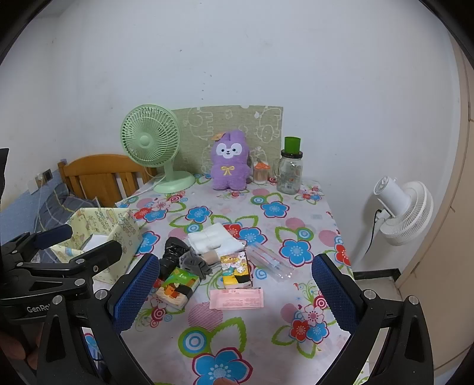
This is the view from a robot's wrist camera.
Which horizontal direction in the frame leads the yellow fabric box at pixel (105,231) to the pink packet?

Right

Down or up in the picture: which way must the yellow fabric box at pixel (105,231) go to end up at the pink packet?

Down

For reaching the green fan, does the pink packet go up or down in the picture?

Up

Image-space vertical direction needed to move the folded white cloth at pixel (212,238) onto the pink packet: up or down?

Down

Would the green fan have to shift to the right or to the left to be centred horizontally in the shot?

Right

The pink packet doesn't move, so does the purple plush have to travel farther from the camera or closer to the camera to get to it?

Closer

